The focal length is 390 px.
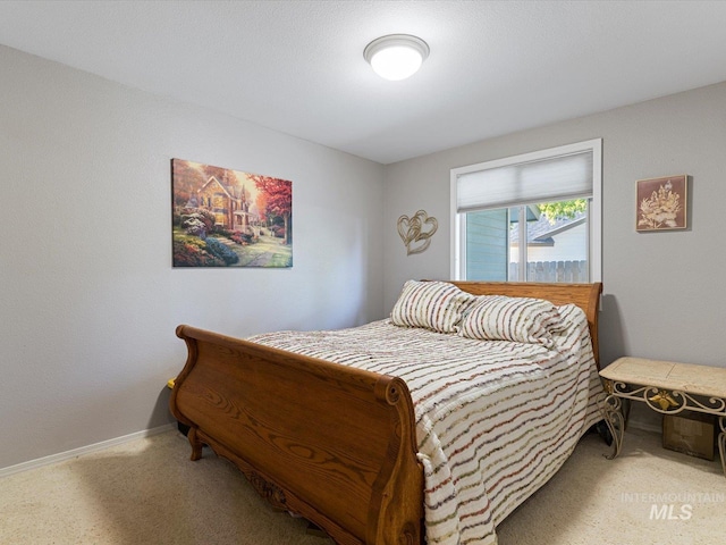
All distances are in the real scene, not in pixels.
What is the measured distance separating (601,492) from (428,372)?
1175 millimetres

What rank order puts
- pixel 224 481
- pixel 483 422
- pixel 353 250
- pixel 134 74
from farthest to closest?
pixel 353 250 > pixel 134 74 > pixel 224 481 > pixel 483 422

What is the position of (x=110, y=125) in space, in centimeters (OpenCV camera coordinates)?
(-159, -92, 244)

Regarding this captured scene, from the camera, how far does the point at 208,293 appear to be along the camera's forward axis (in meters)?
2.87

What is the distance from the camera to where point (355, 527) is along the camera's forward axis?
118cm

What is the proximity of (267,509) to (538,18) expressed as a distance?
2605 millimetres

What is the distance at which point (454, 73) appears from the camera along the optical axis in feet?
7.62

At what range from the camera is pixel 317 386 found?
1422mm

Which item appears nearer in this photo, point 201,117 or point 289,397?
point 289,397

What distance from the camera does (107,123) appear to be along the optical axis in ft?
7.97

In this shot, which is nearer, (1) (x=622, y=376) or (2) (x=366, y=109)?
(1) (x=622, y=376)

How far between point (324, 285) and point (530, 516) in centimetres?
246

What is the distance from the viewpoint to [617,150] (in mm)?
2811

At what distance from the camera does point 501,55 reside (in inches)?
84.0

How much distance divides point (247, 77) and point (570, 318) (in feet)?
8.39

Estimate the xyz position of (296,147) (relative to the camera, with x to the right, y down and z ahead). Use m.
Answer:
(-0.59, -1.11, 3.45)

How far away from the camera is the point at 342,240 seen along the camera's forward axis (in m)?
3.86

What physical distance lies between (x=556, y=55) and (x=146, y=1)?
2.07 meters

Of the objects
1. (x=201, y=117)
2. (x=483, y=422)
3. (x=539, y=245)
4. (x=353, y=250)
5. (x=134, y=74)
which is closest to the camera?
(x=483, y=422)

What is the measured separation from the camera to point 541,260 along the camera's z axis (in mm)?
3322

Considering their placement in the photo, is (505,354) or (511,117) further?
(511,117)

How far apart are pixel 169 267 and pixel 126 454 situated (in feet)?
3.89

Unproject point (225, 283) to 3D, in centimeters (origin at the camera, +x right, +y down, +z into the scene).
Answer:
(-105, 8, 296)
